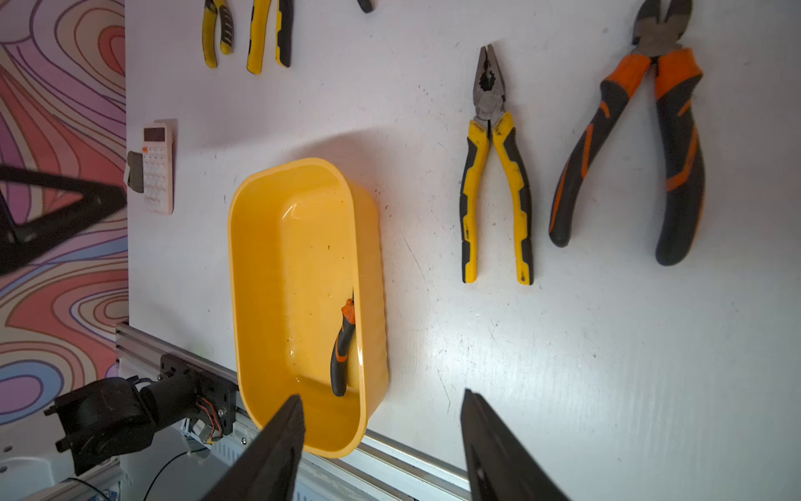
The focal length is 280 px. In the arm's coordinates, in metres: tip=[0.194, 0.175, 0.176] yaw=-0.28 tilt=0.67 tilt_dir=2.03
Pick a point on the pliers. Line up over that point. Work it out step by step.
Pliers: at (657, 49)
Spot straight below the gripper: (482, 316)
Offset right in the image ~ 0.110 m
Offset up in the image ~ 0.169 m
Image right, in the arm's axes = (cos(yaw), sin(yaw)) = (cos(-0.28), sin(-0.28)) = (0.961, -0.276)
Image up, in the arm's axes = (-sin(yaw), cos(yaw)) = (0.276, 0.961)
Move = offset right * image right + offset up * image up = 0.110 * (0.961, -0.276) + 0.169 * (0.276, 0.961) = (0.152, 0.132) m
Goal = tip + move = (0.194, 0.175) + (0.152, 0.132) = (0.346, 0.307) m
Length of the move = sqrt(0.152**2 + 0.132**2) = 0.201 m
Lined up before the move (within 0.02 m)? 0.201 >= 0.02, so no
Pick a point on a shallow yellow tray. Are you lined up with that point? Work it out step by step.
Shallow yellow tray: at (304, 247)
Spot straight below the gripper: (482, 316)
Offset right in the image ~ -0.202 m
Offset up in the image ~ 0.056 m
Image right, in the arm's axes = (cos(yaw), sin(yaw)) = (cos(-0.28), sin(-0.28)) = (0.961, -0.276)
Image up, in the arm's axes = (-sin(yaw), cos(yaw)) = (0.276, 0.961)
Move = offset right * image right + offset up * image up = -0.202 * (0.961, -0.276) + 0.056 * (0.276, 0.961) = (-0.179, 0.110) m
Goal = tip + move = (0.194, 0.175) + (-0.179, 0.110) = (0.015, 0.285) m
Length of the move = sqrt((-0.179)**2 + 0.110**2) = 0.210 m
Lined up (within 0.02 m)? 0.210 >= 0.02, so no
